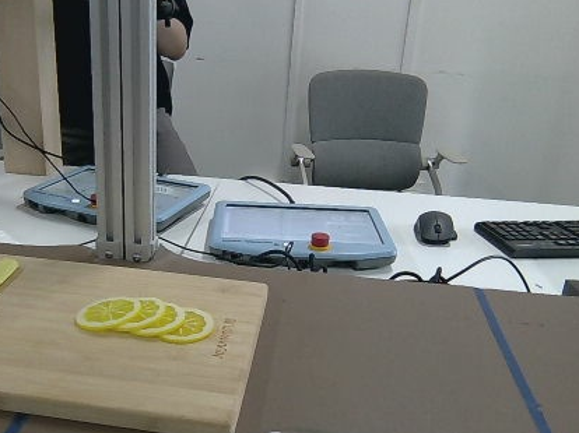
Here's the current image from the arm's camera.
Query: How far is pixel (227, 285) from where the picture was taken?
Result: 0.66 meters
Query: Given pixel (333, 178) and pixel (144, 416), return the one farther from the camera.
Result: pixel (333, 178)
Query: How long would a straight line from pixel (144, 416) to pixel (333, 178) be?
Result: 1.92 meters
Query: Checking: how far is pixel (353, 111) from my camera right now?
Result: 2.39 meters
